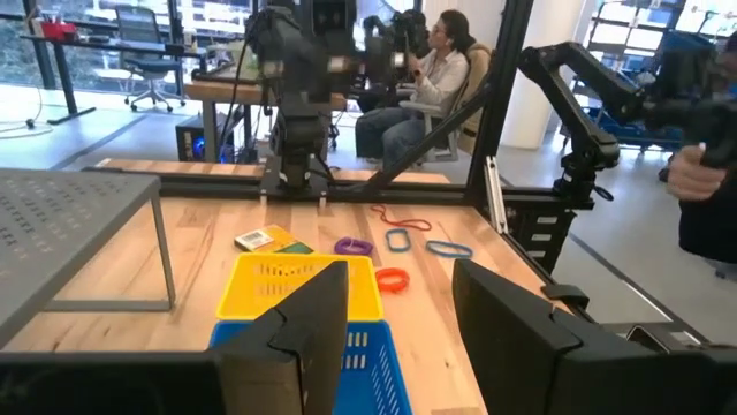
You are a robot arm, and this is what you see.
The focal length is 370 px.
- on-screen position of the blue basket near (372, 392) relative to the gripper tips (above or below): below
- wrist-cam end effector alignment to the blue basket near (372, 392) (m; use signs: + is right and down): [-0.009, 0.214]
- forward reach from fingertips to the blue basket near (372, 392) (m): 0.164
